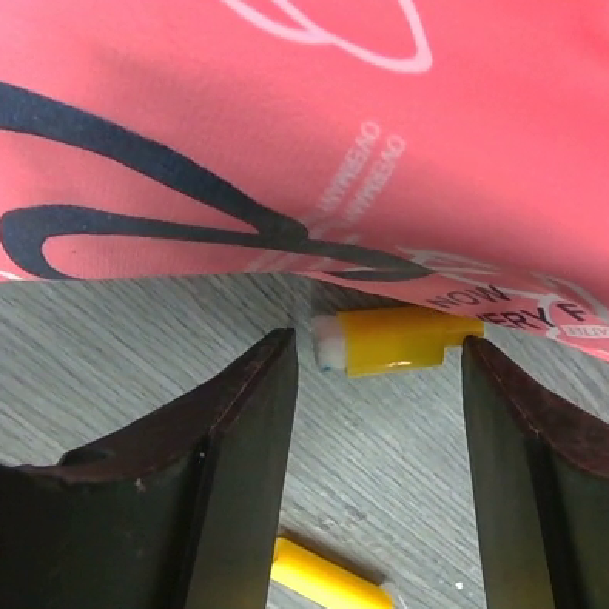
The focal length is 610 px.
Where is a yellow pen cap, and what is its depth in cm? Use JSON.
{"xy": [321, 582], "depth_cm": 17.6}
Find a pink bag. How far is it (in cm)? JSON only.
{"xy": [578, 127], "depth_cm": 7.4}
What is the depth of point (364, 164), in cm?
6.3
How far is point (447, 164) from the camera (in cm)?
6.6
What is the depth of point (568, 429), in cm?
8.7
